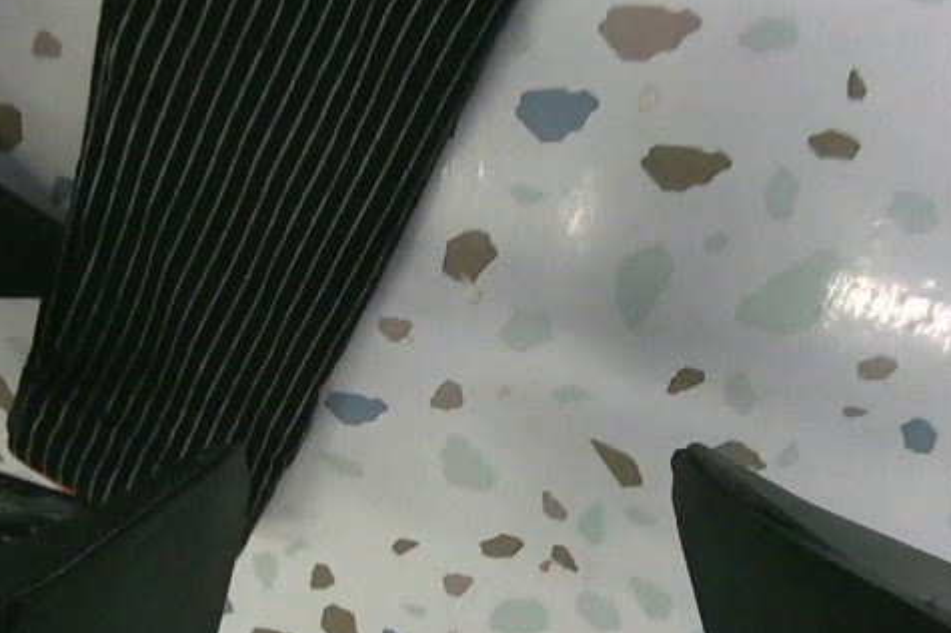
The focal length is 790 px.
Depth-wise, along the approach, the fabric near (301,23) lies in front of the fingers by 0.10m.
In the photo, the fabric is found to the left of the gripper.
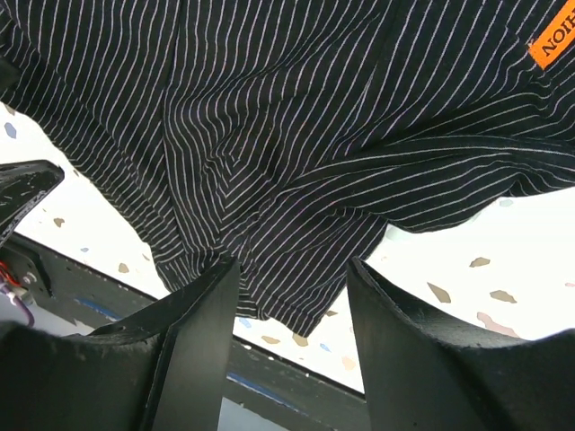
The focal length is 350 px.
Depth-wise, along the approach, the small orange tag lies in front of the fingers by 0.04m.
In the photo, the small orange tag is found to the right of the gripper.
